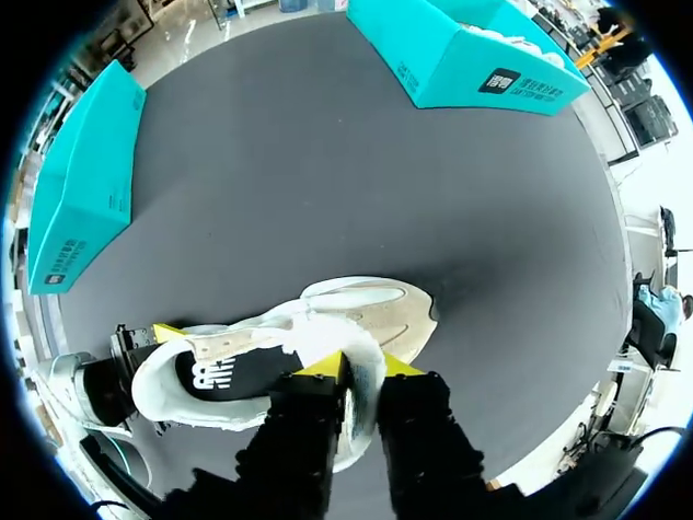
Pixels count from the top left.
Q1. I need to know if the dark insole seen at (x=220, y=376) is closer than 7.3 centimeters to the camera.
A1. nope

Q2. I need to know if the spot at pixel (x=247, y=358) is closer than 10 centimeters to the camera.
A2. nope

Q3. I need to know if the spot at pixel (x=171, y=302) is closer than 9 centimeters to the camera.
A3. nope

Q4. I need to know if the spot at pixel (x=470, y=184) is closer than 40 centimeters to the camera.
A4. yep

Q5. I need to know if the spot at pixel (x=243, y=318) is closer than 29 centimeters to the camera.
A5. yep

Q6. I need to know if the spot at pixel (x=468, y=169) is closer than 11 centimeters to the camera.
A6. nope

